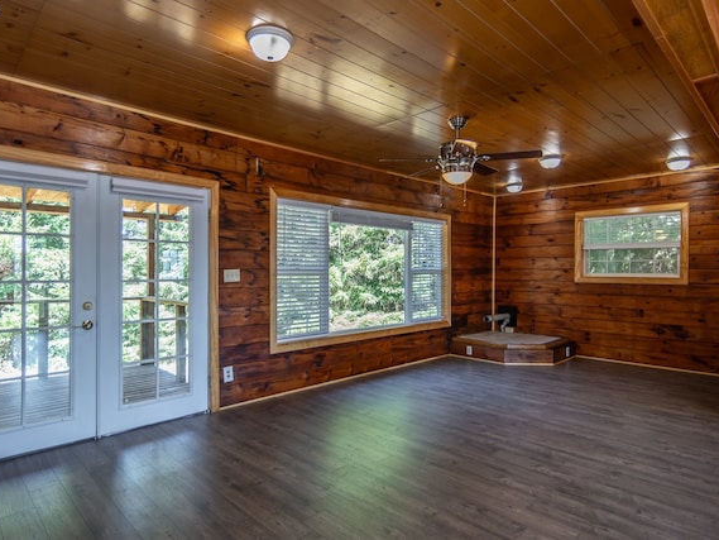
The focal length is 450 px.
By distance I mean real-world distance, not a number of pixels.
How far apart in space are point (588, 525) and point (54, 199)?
12.6ft

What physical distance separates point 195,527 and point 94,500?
0.69 meters

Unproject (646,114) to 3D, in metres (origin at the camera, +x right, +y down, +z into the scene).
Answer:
(2.28, -1.24, 3.63)

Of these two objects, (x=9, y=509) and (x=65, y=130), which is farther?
(x=65, y=130)

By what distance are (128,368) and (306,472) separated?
1.69 m

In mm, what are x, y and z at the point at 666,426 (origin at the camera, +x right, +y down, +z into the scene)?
(2468, 1261, 3670)

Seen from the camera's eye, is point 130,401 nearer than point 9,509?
No

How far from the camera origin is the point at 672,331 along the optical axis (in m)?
5.76

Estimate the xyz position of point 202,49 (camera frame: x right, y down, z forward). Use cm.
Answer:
(-90, -127, 255)

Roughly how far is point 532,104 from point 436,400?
2.74 m

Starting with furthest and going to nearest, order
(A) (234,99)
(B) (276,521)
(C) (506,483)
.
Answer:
1. (A) (234,99)
2. (C) (506,483)
3. (B) (276,521)

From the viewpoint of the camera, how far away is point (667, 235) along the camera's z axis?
582 cm

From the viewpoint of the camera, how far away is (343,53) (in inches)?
103

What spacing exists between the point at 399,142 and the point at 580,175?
2.93 m

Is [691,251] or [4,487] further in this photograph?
[691,251]

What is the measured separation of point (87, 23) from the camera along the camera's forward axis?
2.25 meters

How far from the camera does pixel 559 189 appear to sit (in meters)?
6.70

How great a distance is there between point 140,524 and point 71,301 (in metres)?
1.72

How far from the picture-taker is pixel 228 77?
2.92m

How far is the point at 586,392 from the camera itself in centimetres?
466

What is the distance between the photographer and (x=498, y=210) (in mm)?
7326

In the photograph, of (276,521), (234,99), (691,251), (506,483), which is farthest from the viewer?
(691,251)

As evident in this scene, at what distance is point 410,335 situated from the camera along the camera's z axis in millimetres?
5937
